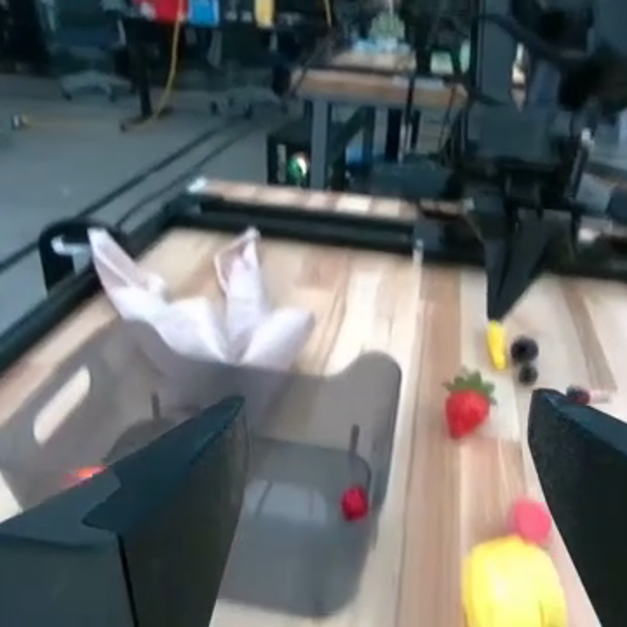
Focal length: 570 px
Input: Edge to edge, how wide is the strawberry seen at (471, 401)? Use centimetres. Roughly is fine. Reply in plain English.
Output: 3 cm
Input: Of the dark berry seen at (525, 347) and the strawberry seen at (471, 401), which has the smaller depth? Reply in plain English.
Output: It looks like the strawberry is nearer.
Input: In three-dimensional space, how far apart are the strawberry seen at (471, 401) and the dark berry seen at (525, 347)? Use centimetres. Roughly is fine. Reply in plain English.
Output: I get 11 cm.
